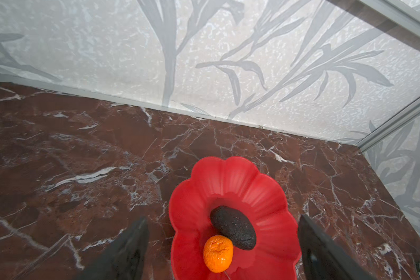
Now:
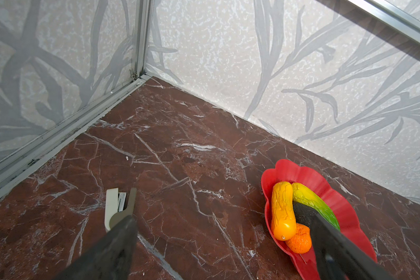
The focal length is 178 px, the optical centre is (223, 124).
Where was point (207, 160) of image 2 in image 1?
[101, 192]
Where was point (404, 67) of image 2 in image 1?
[322, 15]
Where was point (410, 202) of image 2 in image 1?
[339, 145]
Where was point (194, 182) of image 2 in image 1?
[77, 238]
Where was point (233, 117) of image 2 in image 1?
[145, 111]
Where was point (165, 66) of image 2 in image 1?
[19, 62]
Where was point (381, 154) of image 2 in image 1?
[312, 110]
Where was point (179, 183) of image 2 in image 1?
[50, 251]
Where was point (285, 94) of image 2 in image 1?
[201, 69]
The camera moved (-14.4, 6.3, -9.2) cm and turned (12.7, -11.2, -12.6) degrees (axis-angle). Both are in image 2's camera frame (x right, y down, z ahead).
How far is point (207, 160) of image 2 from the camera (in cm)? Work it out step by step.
Same point in image 1: (101, 192)
Lens distortion: small, but non-square pixels can throw off triangulation
Depth by eye ≈ 41.8 cm
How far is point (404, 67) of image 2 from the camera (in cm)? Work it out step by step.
Same point in image 1: (322, 15)
Lens distortion: small, but non-square pixels can throw off triangulation
Depth by eye ≈ 46.7 cm
